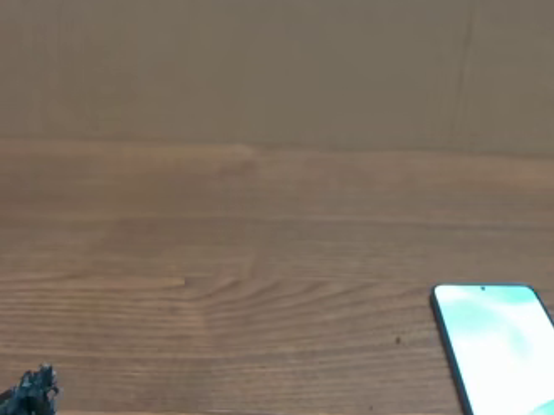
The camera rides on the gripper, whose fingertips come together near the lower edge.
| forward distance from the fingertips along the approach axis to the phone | 178mm |
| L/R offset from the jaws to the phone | Right: 117mm |
